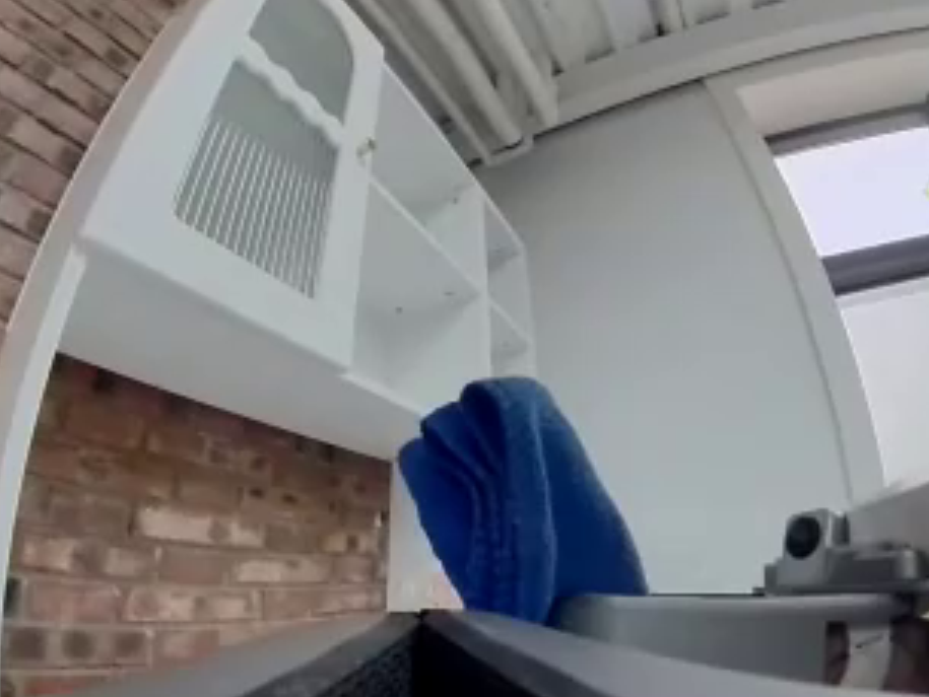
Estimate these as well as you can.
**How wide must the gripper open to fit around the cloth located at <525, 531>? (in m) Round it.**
0.05 m

